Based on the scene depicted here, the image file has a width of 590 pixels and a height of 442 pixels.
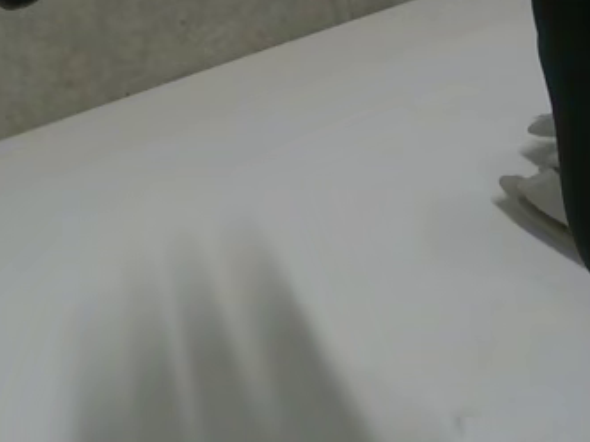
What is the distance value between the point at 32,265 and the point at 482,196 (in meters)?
0.24

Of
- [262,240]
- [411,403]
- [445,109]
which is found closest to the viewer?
[411,403]

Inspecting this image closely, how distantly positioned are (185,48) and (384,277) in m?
0.44

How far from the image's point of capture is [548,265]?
0.27m

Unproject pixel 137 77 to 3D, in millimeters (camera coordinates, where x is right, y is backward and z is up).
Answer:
(-150, -659, 138)

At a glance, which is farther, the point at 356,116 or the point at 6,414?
the point at 356,116

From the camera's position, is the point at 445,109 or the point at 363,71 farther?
the point at 363,71

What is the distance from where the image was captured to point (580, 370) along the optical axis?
21.8 centimetres

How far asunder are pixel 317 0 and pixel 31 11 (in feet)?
0.88

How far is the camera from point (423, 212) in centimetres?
32.4

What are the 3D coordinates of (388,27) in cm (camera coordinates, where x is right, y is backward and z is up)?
(8.6, -63.0, 17.8)

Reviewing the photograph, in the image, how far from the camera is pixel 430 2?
671mm

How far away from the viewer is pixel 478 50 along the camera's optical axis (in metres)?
0.51

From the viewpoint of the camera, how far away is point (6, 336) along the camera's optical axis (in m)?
0.33

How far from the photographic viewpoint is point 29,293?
357 mm

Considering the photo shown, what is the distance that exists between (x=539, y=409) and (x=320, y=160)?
224mm

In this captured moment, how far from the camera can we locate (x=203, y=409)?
0.25 m

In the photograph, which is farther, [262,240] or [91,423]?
[262,240]

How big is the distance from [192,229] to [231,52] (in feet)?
1.14

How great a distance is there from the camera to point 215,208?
0.39 metres

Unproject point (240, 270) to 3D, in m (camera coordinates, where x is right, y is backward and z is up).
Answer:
(-0.025, -0.321, -0.022)

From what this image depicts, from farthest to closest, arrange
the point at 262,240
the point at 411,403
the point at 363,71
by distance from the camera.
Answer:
the point at 363,71 → the point at 262,240 → the point at 411,403
